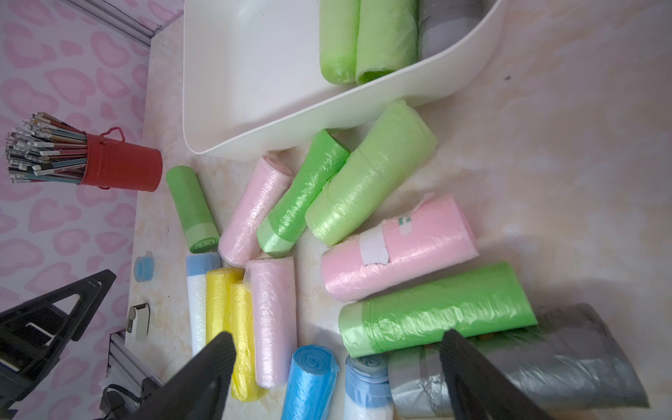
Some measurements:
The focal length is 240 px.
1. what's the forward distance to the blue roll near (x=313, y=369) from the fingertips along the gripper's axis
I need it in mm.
About 87 millimeters.
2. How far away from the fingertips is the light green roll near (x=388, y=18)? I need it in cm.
About 22.9 centimeters.
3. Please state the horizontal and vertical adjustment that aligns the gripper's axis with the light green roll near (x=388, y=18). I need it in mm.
45 millimeters right; 134 millimeters up.
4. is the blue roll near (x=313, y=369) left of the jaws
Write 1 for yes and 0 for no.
1
